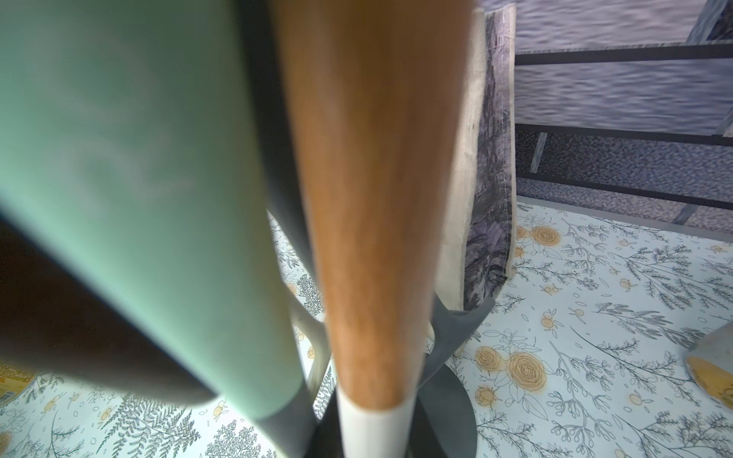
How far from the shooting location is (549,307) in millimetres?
338

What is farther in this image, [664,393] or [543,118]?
[543,118]

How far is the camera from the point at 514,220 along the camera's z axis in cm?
33.0

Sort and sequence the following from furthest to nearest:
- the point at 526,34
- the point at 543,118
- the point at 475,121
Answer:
the point at 543,118 > the point at 526,34 > the point at 475,121

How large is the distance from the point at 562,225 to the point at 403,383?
18.35 inches

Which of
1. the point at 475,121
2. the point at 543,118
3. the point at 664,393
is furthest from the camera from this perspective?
the point at 543,118

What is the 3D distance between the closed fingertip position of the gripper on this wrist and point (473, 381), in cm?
26.6

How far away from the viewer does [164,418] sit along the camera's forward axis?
344 mm

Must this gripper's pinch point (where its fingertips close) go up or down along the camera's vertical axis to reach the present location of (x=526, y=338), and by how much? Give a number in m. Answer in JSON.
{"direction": "down", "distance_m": 0.075}

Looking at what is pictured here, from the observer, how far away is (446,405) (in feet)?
0.946

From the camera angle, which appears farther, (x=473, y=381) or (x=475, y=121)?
(x=473, y=381)

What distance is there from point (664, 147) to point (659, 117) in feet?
0.143

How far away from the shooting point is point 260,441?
30.6 centimetres

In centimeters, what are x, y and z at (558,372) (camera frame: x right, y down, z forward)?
(21.5, 15.0, 29.2)

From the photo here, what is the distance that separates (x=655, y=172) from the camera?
375mm

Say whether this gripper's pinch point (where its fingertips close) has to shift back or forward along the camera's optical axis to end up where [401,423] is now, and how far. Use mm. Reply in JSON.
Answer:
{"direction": "back", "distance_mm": 31}

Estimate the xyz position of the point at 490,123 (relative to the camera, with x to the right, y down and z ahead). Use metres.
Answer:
(0.129, -0.107, 0.275)

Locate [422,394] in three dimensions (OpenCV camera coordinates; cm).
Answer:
(6.2, 17.7, 29.9)

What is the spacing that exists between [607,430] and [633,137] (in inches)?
14.01

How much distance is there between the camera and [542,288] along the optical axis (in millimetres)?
356

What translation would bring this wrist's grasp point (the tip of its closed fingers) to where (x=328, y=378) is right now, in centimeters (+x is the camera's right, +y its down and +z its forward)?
(-5.4, 12.9, 23.9)

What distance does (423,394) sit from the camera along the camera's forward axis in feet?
0.982

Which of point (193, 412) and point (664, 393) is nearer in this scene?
point (664, 393)

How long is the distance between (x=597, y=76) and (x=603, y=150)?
0.348 ft

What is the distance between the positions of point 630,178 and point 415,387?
52.4cm

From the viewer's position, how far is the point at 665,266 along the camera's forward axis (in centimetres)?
34.2

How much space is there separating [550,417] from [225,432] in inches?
14.83
